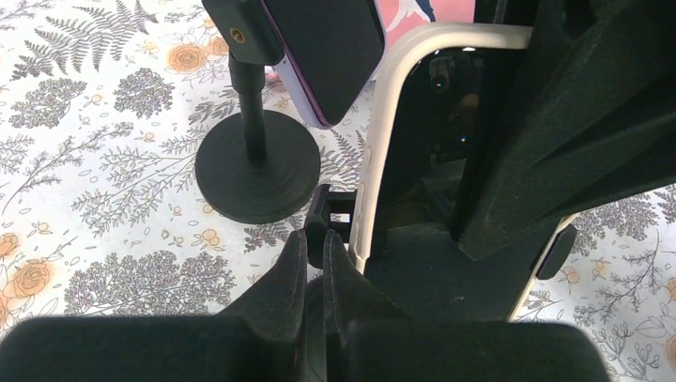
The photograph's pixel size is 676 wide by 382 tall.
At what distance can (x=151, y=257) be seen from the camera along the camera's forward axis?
326 mm

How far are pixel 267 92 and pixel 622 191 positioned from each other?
1.131 feet

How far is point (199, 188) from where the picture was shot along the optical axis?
13.72 inches

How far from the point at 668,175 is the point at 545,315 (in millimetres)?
268

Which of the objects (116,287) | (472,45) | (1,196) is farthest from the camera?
(1,196)

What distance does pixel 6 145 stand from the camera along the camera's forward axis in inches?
13.99

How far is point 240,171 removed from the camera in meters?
0.346

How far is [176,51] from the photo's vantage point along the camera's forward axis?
41.9 cm

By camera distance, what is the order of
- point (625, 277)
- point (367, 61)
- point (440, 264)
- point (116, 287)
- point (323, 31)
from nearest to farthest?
point (440, 264) → point (323, 31) → point (367, 61) → point (116, 287) → point (625, 277)

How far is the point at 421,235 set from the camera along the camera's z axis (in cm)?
13.6

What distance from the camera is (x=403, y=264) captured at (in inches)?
5.54

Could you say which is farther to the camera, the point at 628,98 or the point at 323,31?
the point at 323,31

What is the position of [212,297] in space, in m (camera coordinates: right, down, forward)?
(-0.100, 0.085, 0.318)

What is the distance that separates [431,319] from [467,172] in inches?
2.55

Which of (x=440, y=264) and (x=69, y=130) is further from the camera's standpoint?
(x=69, y=130)

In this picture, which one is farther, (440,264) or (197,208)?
(197,208)

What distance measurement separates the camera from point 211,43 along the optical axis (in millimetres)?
428

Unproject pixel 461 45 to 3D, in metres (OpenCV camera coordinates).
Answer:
(0.028, -0.033, 0.093)

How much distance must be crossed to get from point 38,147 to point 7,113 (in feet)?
0.178

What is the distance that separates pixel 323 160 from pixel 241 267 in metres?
0.123

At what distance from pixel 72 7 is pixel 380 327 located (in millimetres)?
541

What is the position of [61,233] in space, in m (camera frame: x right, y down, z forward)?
(-0.232, 0.035, 0.327)

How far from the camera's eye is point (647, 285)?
357 millimetres
